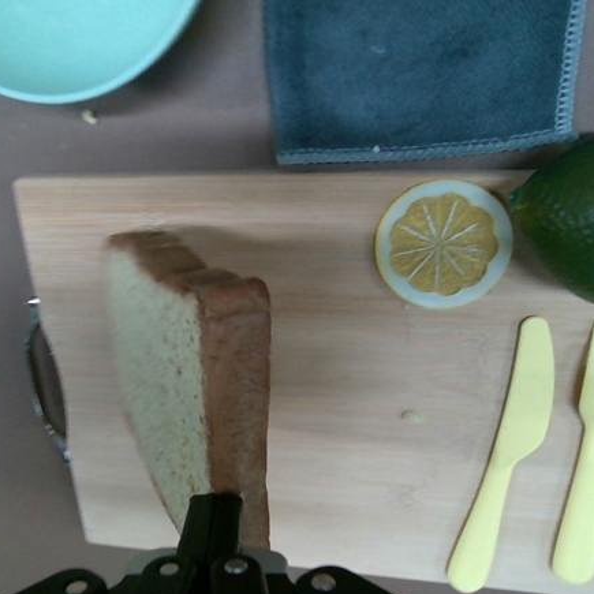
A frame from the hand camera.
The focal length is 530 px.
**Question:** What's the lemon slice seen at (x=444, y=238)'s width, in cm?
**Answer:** 6

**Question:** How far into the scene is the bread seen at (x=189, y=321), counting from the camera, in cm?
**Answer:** 15

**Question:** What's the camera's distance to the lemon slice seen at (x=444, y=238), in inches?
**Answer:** 9

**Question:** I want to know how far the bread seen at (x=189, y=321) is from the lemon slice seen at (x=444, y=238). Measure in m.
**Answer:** 0.14

